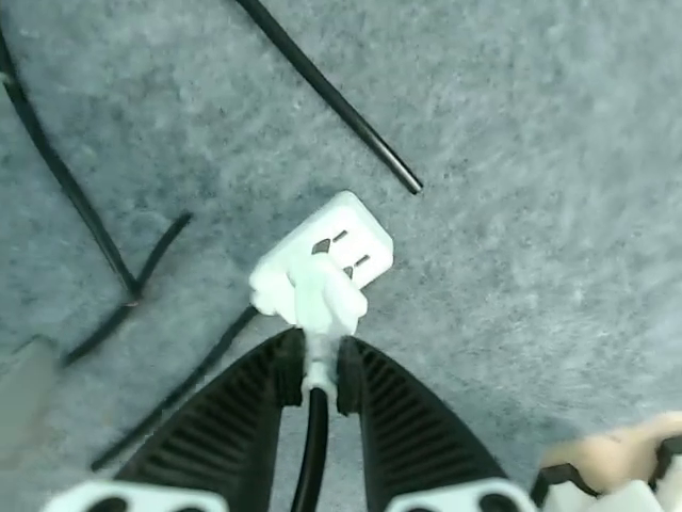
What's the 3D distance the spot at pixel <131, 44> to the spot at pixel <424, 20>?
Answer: About 9.9 centimeters.
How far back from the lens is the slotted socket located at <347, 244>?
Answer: About 16.6 centimeters.
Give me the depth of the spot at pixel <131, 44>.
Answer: About 16.5 centimeters.
